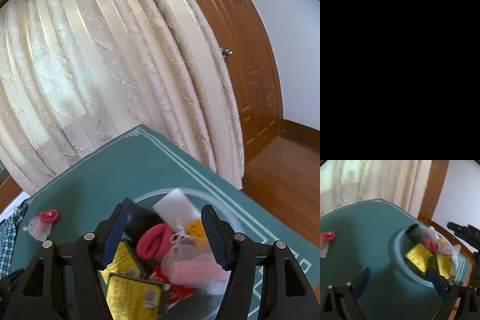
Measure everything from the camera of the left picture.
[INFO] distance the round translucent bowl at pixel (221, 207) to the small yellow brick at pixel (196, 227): 2.0 inches
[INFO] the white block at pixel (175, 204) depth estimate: 8.1 inches
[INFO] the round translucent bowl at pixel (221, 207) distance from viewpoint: 7.7 inches
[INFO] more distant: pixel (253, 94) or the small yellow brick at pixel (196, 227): Pixel (253, 94)
